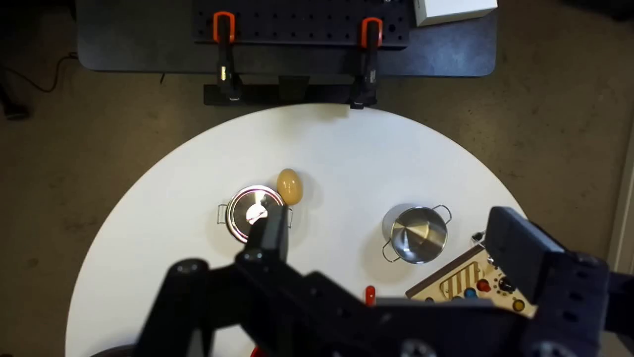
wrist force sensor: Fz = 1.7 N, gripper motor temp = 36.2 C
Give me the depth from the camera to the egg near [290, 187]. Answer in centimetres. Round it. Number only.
60
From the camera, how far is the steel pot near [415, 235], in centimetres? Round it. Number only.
60
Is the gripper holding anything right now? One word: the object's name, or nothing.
Nothing
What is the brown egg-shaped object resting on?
It's resting on the white round table.
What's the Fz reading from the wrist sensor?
1.7 N
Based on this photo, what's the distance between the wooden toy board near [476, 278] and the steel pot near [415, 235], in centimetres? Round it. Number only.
16
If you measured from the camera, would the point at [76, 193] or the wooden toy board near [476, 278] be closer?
wooden toy board near [476, 278]
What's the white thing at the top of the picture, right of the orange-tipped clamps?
It looks like a white box sitting on the dark bench.
